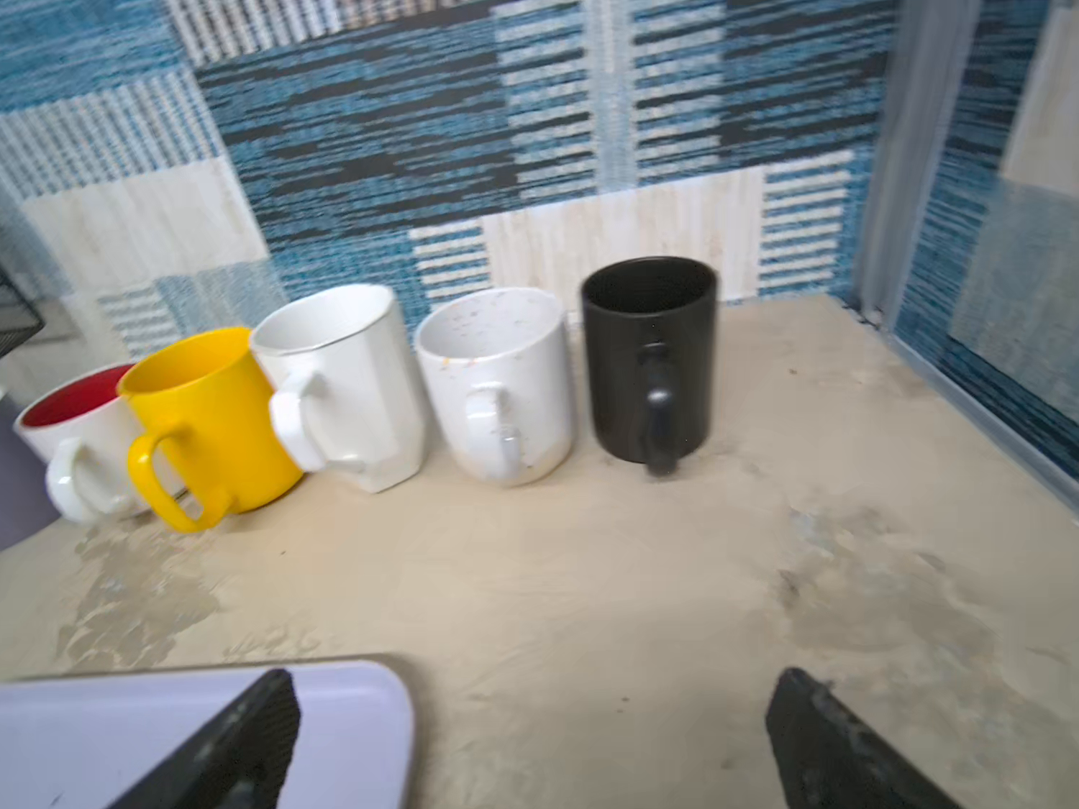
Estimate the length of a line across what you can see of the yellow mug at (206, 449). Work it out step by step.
Physical size ≈ 11.6 cm
Edges: (169, 347), (231, 514)
Size in the image = sqrt((231 - 169)^2 + (514 - 347)^2) = 178 px
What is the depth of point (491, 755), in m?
0.193
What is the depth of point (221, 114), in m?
0.413
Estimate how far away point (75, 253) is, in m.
0.477
